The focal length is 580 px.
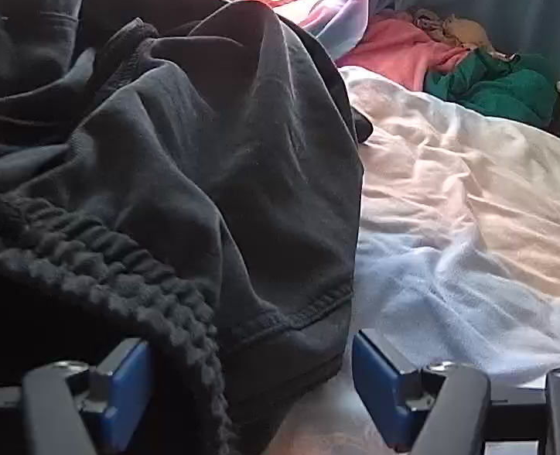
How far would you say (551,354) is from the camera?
334 mm

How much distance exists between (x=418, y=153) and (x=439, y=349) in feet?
1.028

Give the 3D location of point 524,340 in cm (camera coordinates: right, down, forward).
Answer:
(16.1, 7.5, 35.2)

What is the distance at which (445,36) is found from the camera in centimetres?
156.5

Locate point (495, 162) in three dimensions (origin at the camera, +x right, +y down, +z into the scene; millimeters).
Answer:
(252, -75, 638)

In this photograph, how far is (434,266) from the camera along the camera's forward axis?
0.408 meters

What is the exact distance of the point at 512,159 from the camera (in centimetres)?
66.2

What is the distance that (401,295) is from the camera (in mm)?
352

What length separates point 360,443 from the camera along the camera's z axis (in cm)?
24.8

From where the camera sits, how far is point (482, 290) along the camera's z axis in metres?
0.391

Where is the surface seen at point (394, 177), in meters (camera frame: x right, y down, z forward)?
(0.108, -0.047, 0.533)

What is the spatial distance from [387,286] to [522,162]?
39.6 centimetres

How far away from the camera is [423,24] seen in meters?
1.559

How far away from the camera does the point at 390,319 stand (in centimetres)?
33.0
